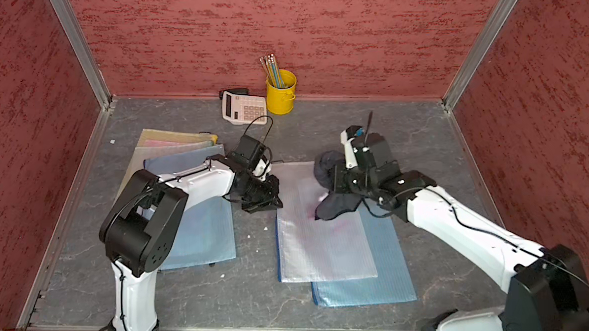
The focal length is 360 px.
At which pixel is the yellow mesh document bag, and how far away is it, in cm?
(158, 136), 113.3 cm
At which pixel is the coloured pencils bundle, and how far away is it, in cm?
(277, 79), 113.3 cm
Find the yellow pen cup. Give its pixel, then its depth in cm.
(280, 100), 114.7 cm
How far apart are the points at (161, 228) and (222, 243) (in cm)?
41.0
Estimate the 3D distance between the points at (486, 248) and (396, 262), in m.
0.439
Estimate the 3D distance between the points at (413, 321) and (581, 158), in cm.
49.7
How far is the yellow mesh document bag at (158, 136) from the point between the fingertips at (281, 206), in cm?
45.9
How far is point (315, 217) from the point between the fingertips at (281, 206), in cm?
9.5
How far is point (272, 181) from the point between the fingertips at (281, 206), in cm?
10.8
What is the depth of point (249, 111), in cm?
116.9
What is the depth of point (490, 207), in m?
1.040
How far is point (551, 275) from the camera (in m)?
0.474
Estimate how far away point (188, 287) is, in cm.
84.4
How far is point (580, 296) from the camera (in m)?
0.436
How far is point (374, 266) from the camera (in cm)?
87.2
